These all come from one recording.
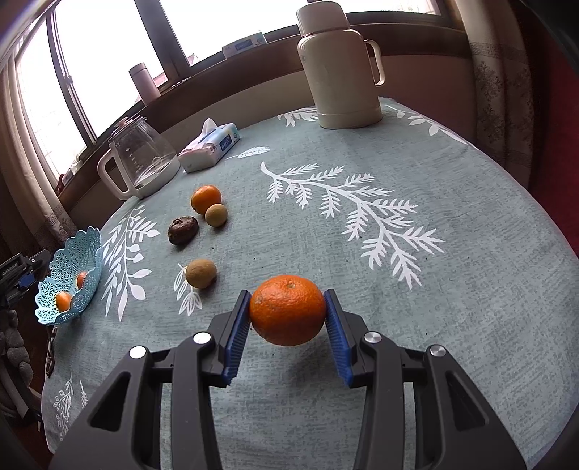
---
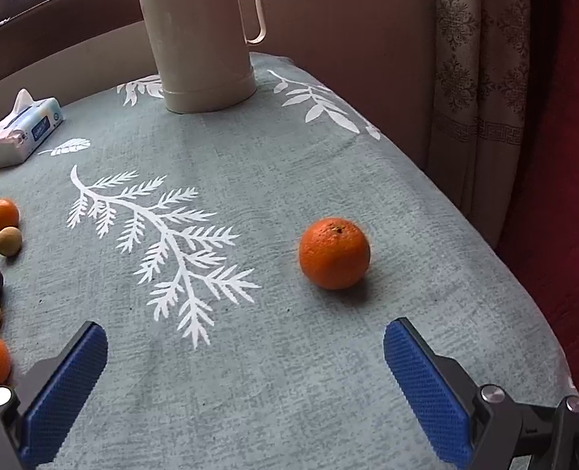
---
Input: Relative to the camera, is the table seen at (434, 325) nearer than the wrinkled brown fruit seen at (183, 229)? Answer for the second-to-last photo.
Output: Yes.
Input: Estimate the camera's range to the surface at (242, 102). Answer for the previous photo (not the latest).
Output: ~556 mm.
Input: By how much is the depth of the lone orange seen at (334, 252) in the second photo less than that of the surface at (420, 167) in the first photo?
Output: 34 mm.
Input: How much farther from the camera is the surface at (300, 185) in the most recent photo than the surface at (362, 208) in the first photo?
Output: 69 mm.
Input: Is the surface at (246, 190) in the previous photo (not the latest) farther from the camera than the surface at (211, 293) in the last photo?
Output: Yes.
